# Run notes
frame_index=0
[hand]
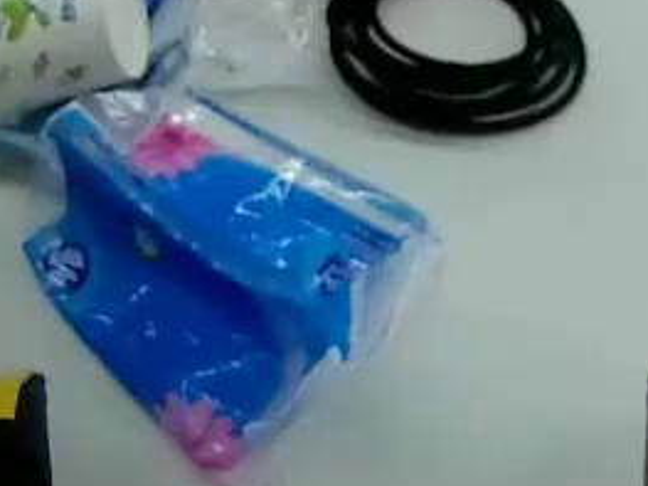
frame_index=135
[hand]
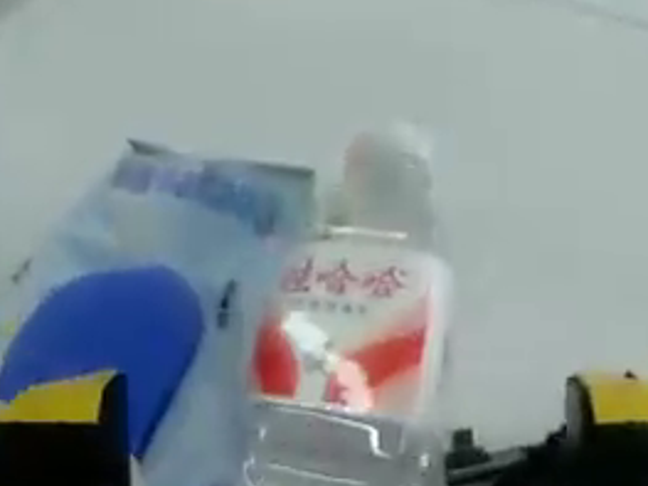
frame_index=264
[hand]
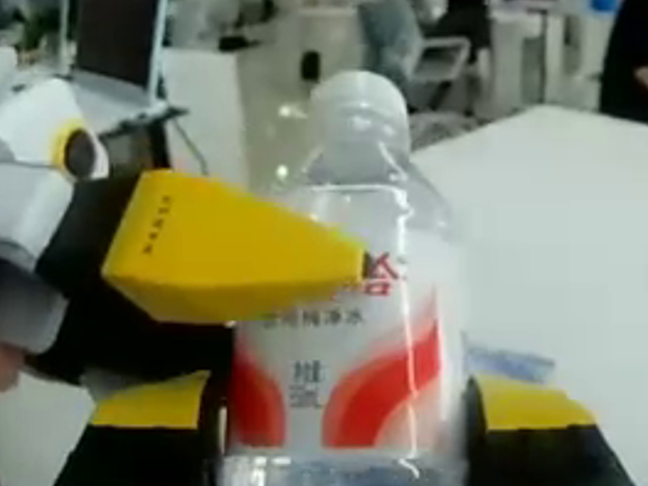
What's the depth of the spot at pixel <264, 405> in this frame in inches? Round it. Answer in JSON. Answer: {"result_in": 4}
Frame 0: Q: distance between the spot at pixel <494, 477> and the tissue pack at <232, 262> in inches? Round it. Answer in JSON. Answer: {"result_in": 4}
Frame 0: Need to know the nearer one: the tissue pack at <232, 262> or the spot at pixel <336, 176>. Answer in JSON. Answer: {"result": "tissue pack at <232, 262>"}
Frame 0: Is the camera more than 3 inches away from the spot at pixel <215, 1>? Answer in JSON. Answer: {"result": true}
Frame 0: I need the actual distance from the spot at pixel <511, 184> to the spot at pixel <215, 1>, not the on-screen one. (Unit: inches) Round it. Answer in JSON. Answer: {"result_in": 6}
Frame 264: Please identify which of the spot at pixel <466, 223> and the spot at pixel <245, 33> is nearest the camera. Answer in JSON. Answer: {"result": "spot at pixel <466, 223>"}
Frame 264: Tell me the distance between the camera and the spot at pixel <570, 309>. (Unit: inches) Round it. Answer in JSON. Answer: {"result_in": 17}
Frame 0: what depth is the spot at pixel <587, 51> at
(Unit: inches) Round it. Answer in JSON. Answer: {"result_in": 7}
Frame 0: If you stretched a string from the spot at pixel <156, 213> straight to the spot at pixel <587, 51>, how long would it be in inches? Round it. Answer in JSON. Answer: {"result_in": 7}
